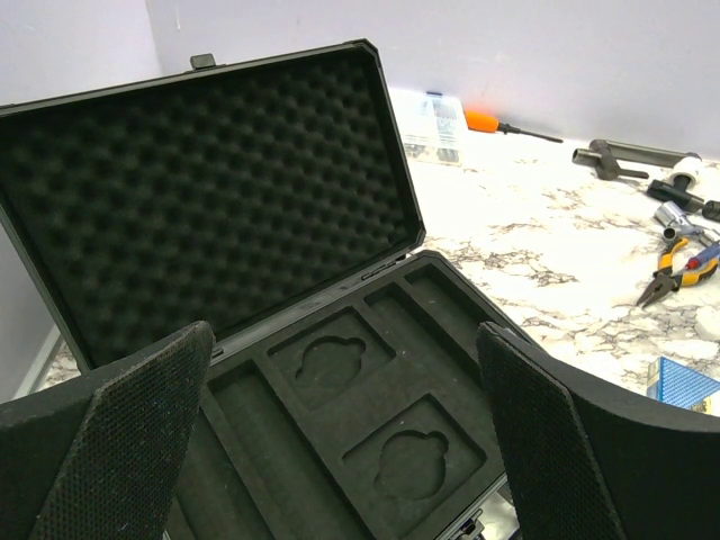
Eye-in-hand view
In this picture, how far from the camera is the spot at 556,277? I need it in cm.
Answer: 54.3
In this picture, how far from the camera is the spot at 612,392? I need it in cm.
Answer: 8.7
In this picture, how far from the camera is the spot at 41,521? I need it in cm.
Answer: 7.2
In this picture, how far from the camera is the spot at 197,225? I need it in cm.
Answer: 36.5
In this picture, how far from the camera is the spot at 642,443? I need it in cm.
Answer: 6.3
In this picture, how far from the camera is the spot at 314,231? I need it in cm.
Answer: 42.3
